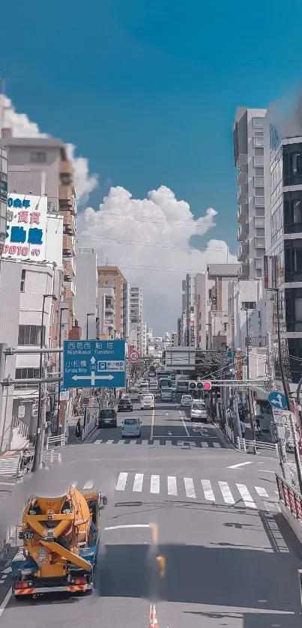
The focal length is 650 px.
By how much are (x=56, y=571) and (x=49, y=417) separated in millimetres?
42878

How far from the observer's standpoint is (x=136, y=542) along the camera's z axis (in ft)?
61.9

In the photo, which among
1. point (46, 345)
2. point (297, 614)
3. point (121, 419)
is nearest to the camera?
point (297, 614)

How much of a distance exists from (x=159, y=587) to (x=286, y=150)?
37.7 metres

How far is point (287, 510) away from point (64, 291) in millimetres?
53086

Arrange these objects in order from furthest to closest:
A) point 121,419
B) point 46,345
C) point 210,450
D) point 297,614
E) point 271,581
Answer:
point 121,419, point 46,345, point 210,450, point 271,581, point 297,614

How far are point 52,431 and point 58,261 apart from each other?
15023 mm

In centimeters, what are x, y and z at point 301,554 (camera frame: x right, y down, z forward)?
(423, 676, 1822)

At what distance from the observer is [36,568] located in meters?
13.9

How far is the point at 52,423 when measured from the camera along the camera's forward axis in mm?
55969

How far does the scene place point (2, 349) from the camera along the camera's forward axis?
18.7m

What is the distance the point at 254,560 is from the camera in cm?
1734

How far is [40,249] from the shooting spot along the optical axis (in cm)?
5294

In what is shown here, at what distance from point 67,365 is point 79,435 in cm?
3229

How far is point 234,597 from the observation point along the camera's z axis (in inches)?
559

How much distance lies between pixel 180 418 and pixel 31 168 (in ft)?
209

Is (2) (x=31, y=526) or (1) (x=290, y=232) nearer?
(2) (x=31, y=526)

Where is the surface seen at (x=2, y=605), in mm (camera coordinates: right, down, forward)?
(-3174, 6244, 13883)

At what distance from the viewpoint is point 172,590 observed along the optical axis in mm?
14602

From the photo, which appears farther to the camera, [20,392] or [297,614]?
[20,392]

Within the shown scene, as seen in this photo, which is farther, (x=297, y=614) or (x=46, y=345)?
(x=46, y=345)

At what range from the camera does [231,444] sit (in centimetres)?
5047

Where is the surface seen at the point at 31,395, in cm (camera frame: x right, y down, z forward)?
(-912, 619, 4938)
